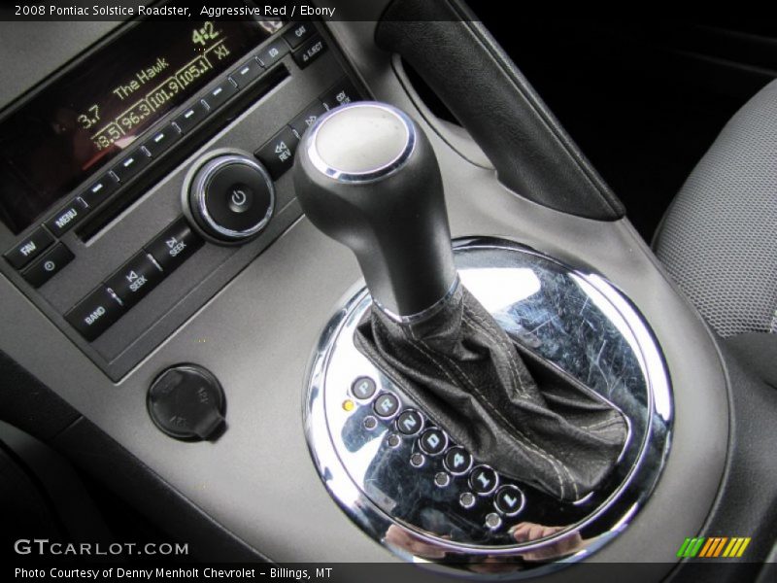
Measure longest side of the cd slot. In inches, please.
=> 4.6 inches
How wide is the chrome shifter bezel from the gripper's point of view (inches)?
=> 6.0 inches
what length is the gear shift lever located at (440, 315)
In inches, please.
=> 7.0 inches
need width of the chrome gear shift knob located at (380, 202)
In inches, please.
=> 1.8 inches
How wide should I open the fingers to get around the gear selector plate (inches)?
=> 6.0 inches
